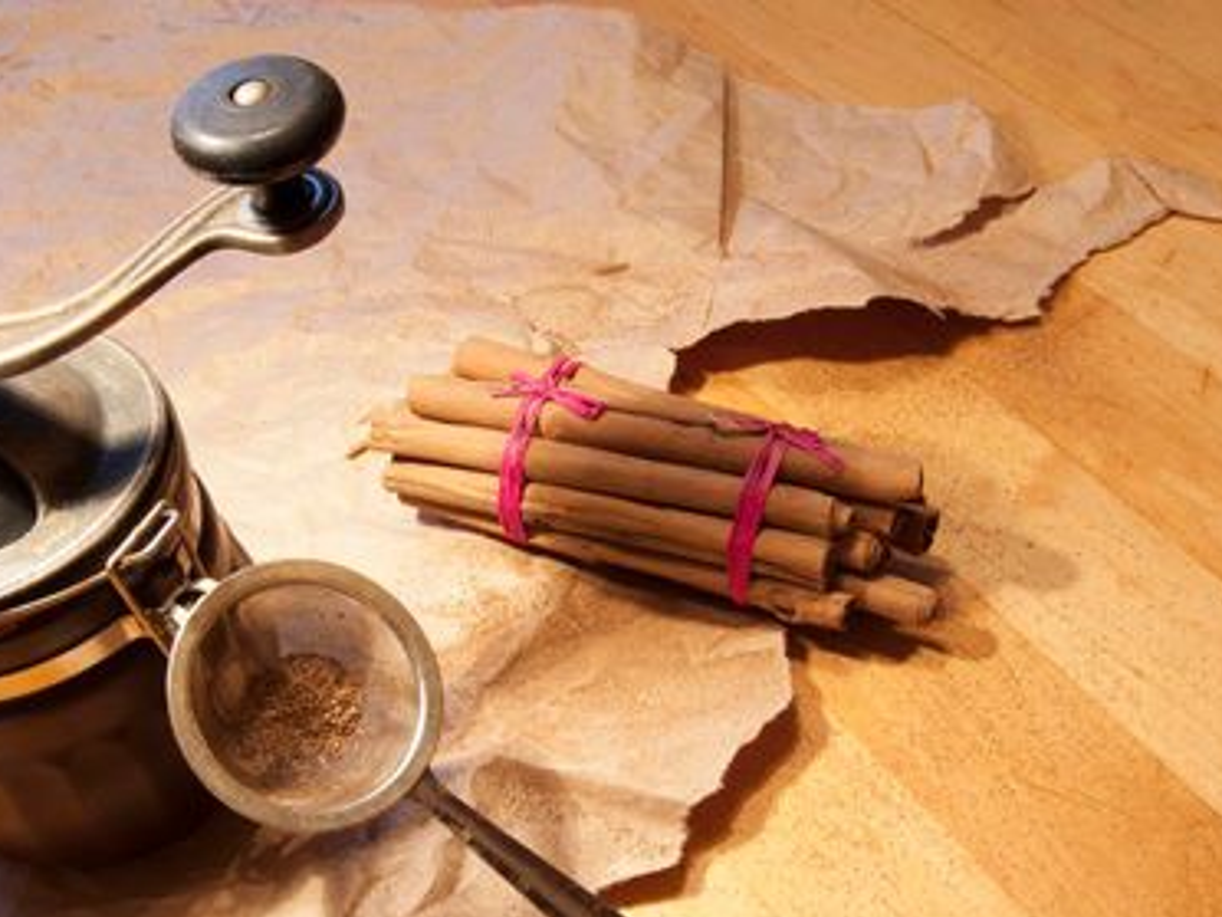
From the lens, the small metal sieve is about 54.4 centimetres away.
From the lens, the bundle of cinnamon stick at 665,491 is about 59.9 centimetres away.
From the lens, the cinnamon stick at 671,442 is about 60.4 centimetres away.
The real width of the cinnamon stick at 671,442 is roughly 1.0 centimetres.
A gripper closing on the bundle of cinnamon stick at 665,491 needs an opening of about 4.6 centimetres.
At full length, the bundle of cinnamon stick at 665,491 measures close to 14.5 centimetres.
The actual length of the cinnamon stick at 671,442 is close to 13.5 centimetres.
